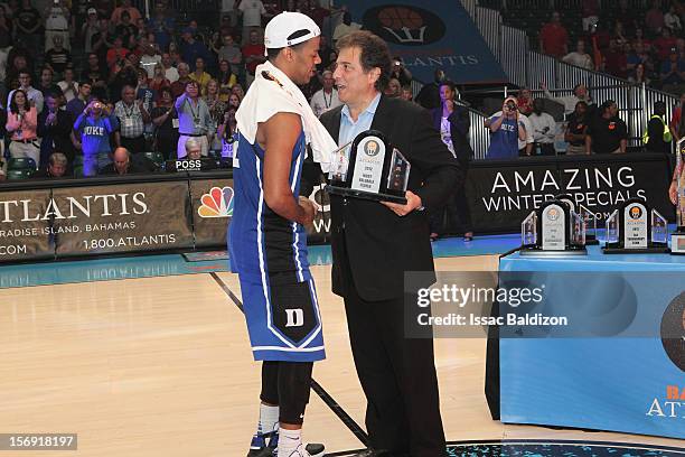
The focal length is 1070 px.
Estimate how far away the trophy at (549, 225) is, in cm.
537.5
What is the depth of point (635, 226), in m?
5.359
